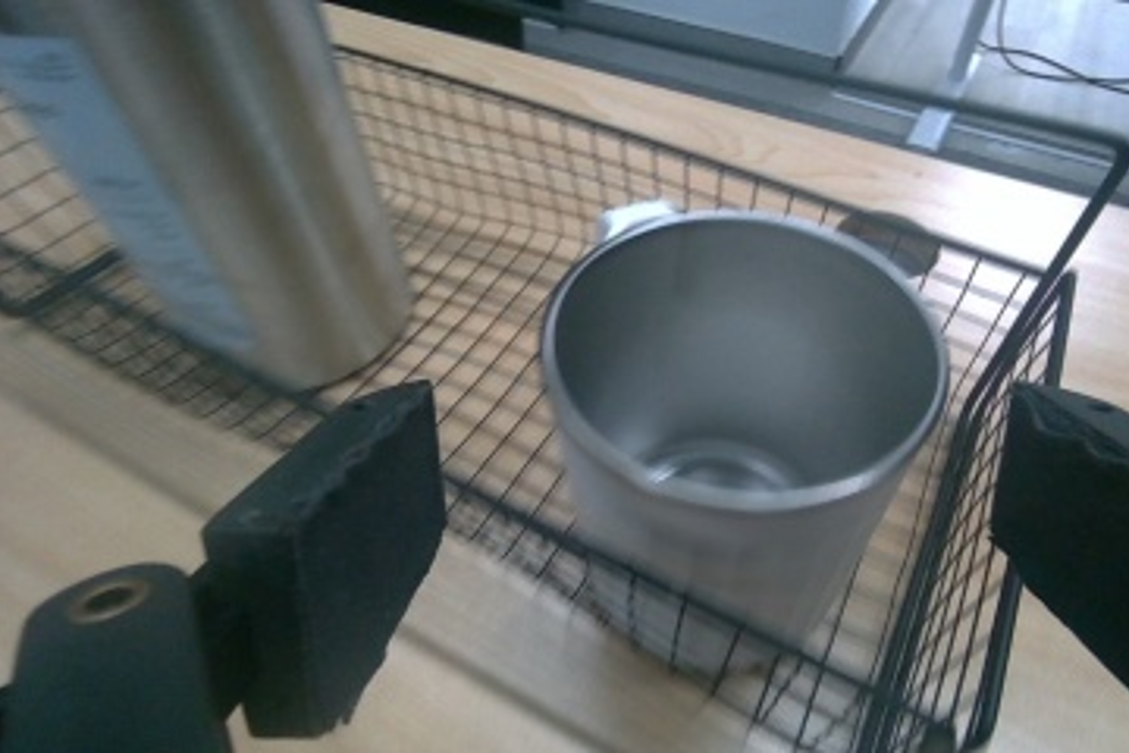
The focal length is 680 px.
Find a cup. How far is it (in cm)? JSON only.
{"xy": [747, 371], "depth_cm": 21.8}
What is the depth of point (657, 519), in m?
0.14
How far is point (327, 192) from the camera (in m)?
0.22
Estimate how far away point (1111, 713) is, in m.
0.20
